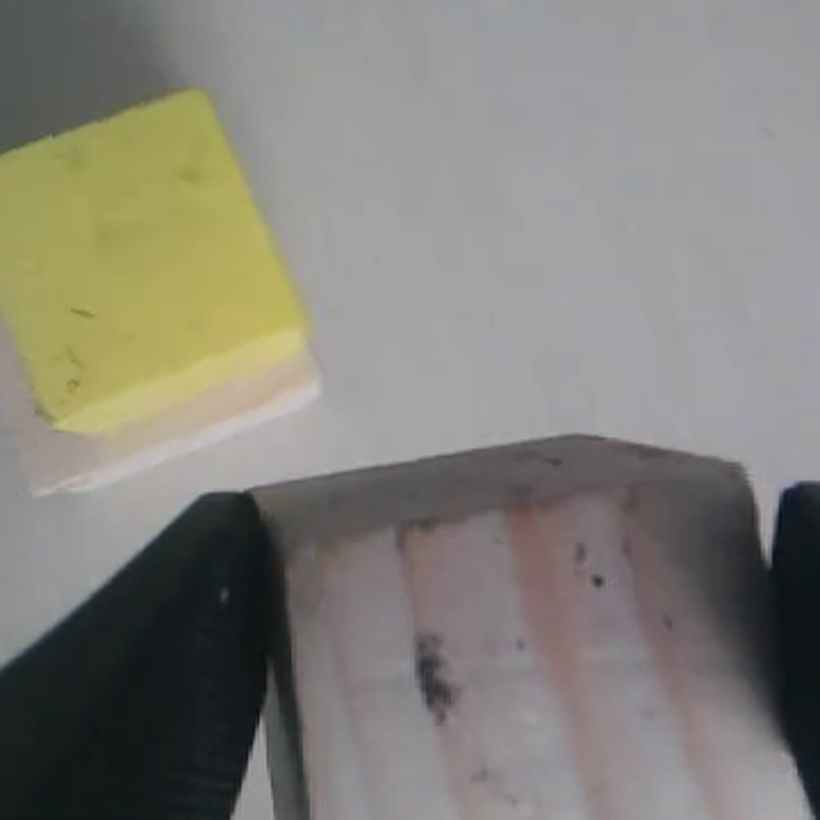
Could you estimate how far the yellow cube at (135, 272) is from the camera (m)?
0.252 meters
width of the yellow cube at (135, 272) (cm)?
5.8 centimeters
